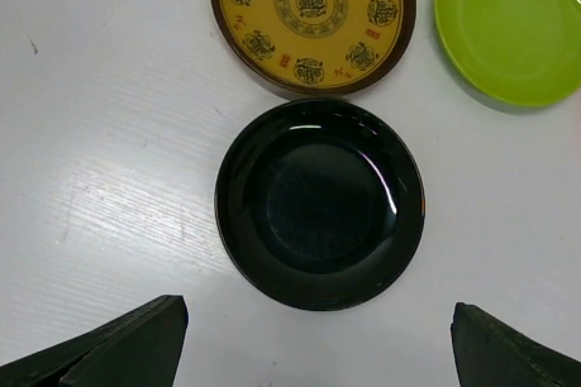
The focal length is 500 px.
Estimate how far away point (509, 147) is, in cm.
40.0
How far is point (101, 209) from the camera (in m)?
0.333
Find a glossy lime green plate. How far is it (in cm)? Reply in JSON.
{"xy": [519, 13], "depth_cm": 40.3}
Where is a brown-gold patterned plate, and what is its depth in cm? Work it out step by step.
Position in the image: (317, 17)
Endpoints: (217, 20), (414, 20)
Span in the image = 414 - 217 = 197 px
Real span ~ 14.5 cm
Depth = focal length * real span / span in the image = 500 * 14.5 / 197 = 36.8 cm
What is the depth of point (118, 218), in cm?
33.5
